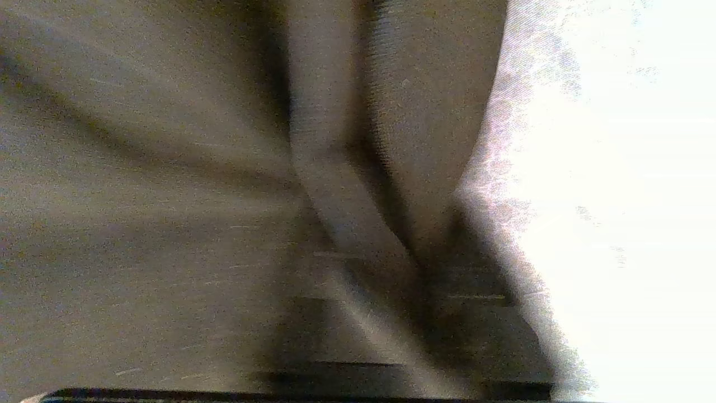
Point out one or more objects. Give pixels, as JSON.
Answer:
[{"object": "dark fabric", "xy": [140, 196]}]

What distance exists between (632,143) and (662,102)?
12mm

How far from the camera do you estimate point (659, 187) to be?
0.342 feet

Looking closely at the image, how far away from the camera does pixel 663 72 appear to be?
9.5 centimetres

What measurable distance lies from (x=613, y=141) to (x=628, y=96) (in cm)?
1.3

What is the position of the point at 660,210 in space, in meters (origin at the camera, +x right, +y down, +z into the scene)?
(0.090, 0.002, 0.106)

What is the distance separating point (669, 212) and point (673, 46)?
4.7 centimetres

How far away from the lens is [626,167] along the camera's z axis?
0.104 m

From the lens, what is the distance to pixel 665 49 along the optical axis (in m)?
0.093

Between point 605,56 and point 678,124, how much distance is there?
28 millimetres

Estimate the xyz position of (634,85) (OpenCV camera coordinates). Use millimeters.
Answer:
(75, -32, 97)

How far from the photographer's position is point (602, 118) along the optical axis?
101 millimetres

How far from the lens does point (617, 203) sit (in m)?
0.108

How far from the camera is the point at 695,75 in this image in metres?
0.093

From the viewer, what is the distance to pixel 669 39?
93 millimetres
